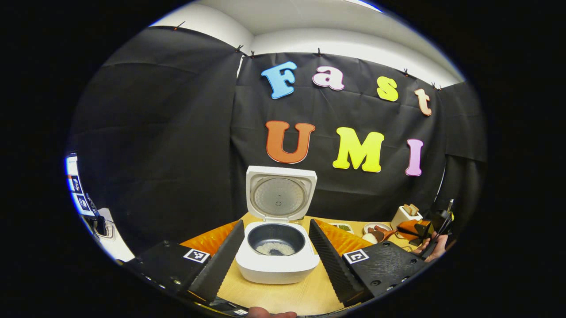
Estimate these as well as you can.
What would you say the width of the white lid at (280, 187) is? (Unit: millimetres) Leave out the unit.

219

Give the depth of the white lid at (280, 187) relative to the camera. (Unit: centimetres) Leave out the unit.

44.2

